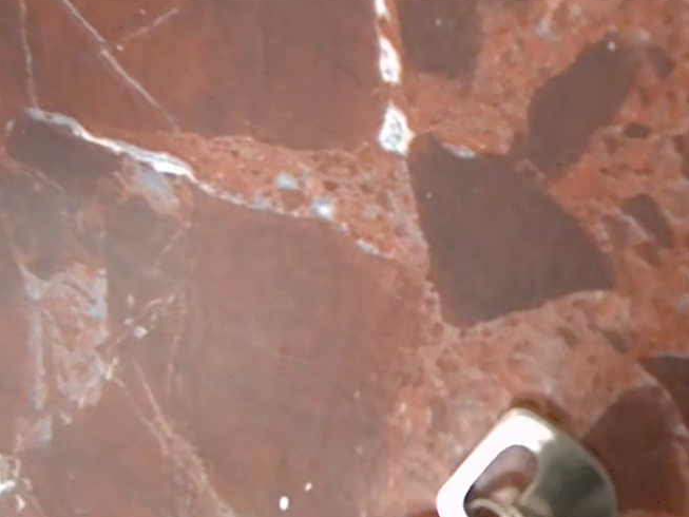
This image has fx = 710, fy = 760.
<question>I want the one farther from the camera, the surface at 565,140 or the surface at 266,427. Answer in a sentence.</question>
<answer>Checking the surface at 565,140 against the surface at 266,427, the farther from the camera turns out to be the surface at 266,427.</answer>
<question>How far into the scene is the surface at 75,343, counting from the camera? Answer in a sentence.</question>
<answer>The distance between the camera and the surface at 75,343 comes out to 155 mm.</answer>
<question>Is the surface at 197,300 out past 60 mm from the camera?</question>
<answer>Yep</answer>
<question>The surface at 508,39 closer than 180 mm to the lens?</question>
<answer>Yep</answer>
<question>Figure out whether the surface at 500,106 or the surface at 371,395 is nearer the camera. Answer in a sentence.</question>
<answer>When the surface at 371,395 and the surface at 500,106 are compared by distance to the camera, the closer is the surface at 500,106.</answer>
<question>Distance of the surface at 266,427 relative to the surface at 197,300? Answer in a sentence.</question>
<answer>Going straight from the surface at 197,300 to the surface at 266,427 covers 24 mm.</answer>
